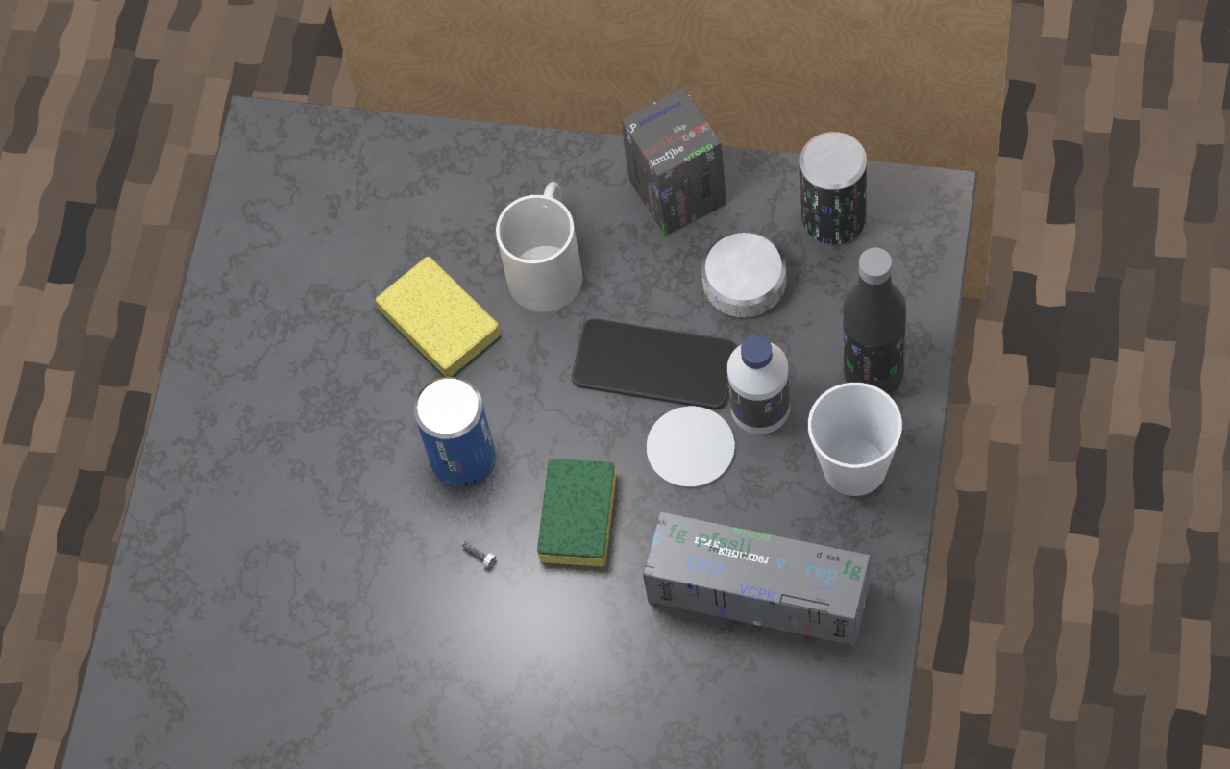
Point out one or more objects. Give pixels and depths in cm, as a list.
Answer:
- can (455,431): 275.3 cm
- sponge (577,512): 280.9 cm

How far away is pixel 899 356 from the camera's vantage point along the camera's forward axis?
9.225 ft

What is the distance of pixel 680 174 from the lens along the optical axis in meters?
2.875

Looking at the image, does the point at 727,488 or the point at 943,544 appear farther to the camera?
the point at 943,544

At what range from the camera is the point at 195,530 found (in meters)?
2.862

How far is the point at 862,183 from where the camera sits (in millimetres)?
2861

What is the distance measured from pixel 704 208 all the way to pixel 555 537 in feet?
1.299

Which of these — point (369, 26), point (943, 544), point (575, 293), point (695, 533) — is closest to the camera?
point (695, 533)

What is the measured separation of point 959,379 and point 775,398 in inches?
43.27

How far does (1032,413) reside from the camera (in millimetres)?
3825

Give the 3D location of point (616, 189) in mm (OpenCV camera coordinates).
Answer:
(2, -202, 2995)

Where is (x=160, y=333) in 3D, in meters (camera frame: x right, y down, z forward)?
(-0.626, -0.071, 3.977)

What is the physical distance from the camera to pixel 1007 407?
3832 millimetres

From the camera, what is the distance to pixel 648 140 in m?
2.872

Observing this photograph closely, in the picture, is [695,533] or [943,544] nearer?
[695,533]

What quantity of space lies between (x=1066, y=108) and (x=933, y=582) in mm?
738

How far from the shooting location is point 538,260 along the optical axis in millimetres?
2961

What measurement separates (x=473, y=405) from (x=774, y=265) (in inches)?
14.00
